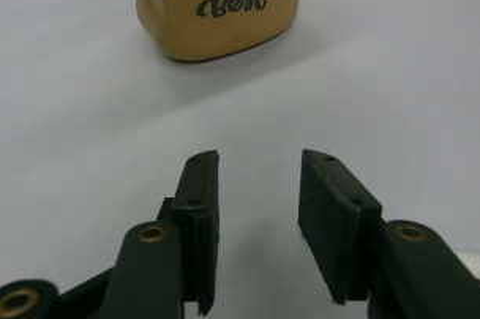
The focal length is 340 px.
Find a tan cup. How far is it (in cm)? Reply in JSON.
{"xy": [213, 8], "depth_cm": 14.9}
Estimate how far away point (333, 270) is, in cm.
8.1
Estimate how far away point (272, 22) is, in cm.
16.7
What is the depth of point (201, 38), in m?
0.16
